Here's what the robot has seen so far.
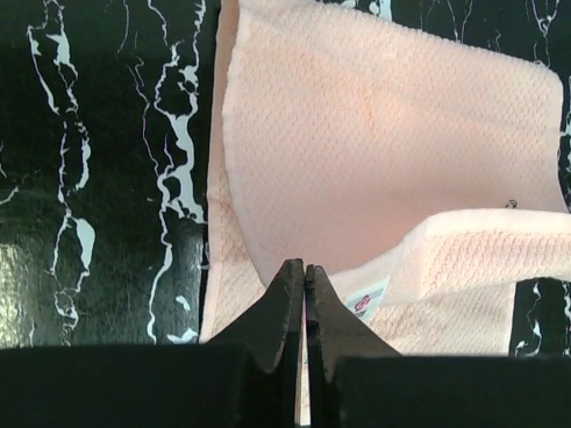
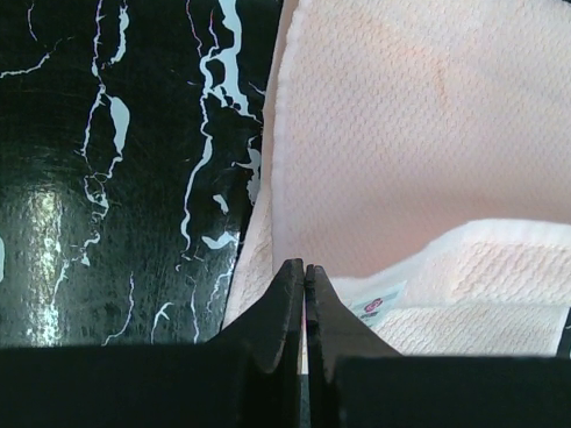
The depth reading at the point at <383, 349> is 80 mm.
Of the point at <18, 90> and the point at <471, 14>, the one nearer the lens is the point at <18, 90>.
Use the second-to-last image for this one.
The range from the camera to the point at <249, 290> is 275 mm.
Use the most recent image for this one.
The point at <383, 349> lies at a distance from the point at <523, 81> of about 255 mm.
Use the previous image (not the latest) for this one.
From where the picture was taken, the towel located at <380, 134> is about 292 mm away.
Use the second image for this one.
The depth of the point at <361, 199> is 249 mm.
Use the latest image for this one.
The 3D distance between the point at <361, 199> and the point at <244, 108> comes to 79 mm.
